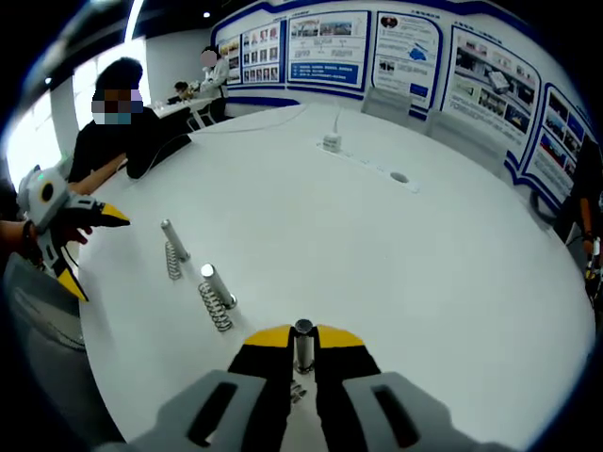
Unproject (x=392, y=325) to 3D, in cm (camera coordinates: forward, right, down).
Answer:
(16.4, 8.5, 9.0)

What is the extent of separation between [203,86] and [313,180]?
2289mm

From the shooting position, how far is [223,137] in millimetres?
510

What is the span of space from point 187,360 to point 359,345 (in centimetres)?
15.5

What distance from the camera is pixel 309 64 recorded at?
5.780 feet

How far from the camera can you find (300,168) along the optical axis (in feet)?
1.19

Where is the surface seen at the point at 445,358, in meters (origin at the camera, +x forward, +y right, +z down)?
(0.131, 0.141, 0.127)

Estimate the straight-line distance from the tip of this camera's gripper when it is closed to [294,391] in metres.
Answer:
0.07

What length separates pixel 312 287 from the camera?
0.635 ft

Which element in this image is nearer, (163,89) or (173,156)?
(173,156)

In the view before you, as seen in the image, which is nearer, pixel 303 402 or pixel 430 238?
pixel 303 402

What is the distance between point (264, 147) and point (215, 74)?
6.964 feet

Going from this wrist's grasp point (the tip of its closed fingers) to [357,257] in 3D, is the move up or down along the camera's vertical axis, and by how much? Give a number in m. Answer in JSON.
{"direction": "up", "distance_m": 0.033}

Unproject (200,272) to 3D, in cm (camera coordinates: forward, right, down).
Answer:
(19.8, -11.7, 4.5)

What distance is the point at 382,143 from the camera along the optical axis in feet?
1.68

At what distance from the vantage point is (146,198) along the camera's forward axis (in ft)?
0.98

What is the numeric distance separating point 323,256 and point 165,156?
1.715ft

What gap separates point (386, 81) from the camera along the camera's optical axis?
139.8 cm

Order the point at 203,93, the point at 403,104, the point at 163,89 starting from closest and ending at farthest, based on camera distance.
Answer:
the point at 403,104, the point at 203,93, the point at 163,89

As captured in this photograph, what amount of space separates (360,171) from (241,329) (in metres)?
0.34

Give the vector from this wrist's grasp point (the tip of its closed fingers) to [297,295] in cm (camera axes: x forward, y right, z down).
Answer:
(6.2, -1.1, 0.0)

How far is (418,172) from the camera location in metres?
0.40

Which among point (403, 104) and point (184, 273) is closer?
point (184, 273)

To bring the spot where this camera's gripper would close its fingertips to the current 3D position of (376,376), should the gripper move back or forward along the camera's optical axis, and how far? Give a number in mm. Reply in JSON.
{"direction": "back", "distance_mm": 72}

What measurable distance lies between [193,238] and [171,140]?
0.42 metres

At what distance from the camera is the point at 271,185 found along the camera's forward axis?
0.32m

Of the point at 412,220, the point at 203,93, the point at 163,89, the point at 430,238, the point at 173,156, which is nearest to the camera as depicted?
the point at 430,238
